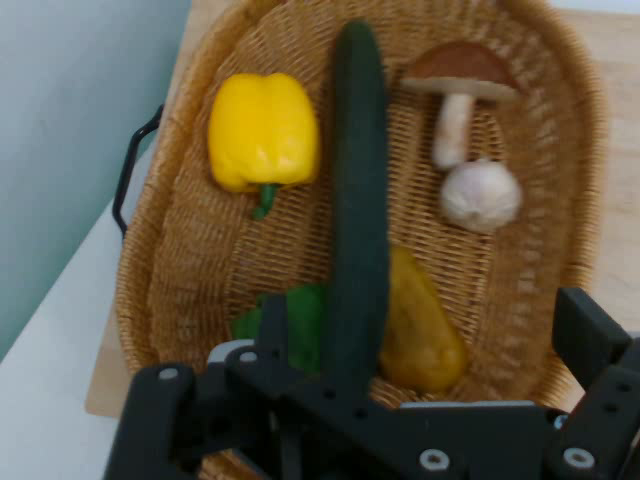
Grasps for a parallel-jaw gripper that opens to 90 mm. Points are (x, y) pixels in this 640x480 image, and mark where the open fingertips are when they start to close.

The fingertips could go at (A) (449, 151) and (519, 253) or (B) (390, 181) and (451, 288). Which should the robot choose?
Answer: A

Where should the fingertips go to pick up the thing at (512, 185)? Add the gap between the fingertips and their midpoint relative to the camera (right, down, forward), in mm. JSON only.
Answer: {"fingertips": [[473, 152], [486, 256]], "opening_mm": 77, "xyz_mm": [107, -25, 410]}

